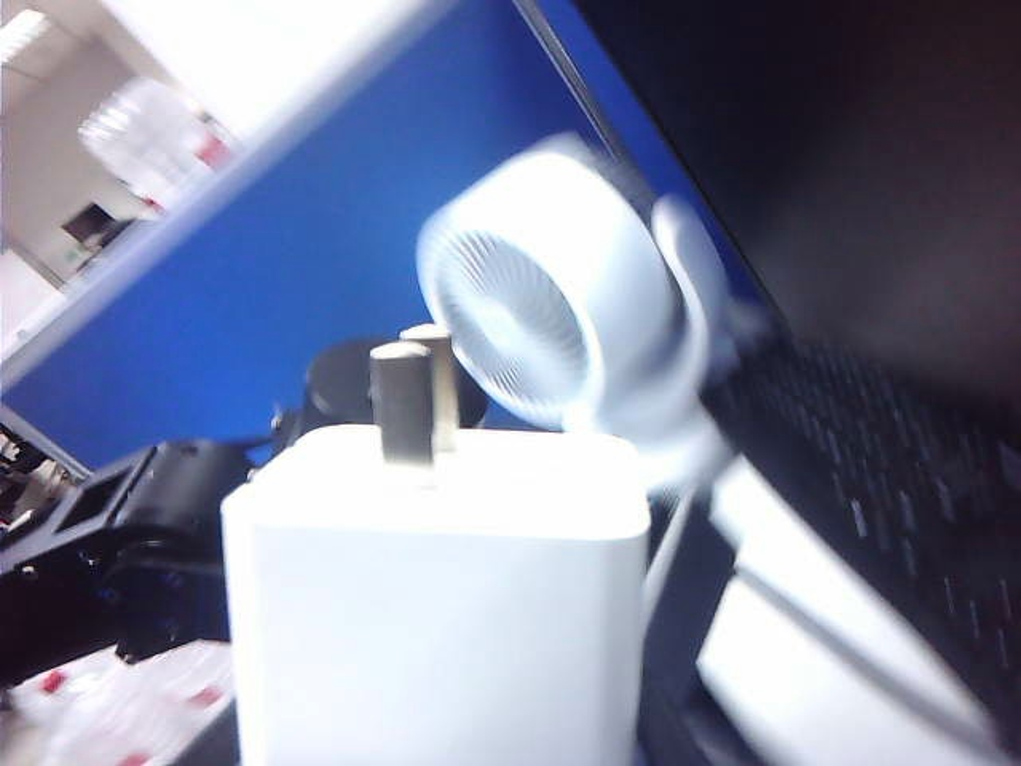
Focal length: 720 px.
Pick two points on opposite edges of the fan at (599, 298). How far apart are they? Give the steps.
Physical size ≈ 20.7 cm
Edge pixels: (525, 418), (660, 200)
Apparent size = √((660 - 525)² + (418 - 200)²) = 256 px
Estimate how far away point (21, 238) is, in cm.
524.8
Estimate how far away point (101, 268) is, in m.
0.591
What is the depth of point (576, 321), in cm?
52.9
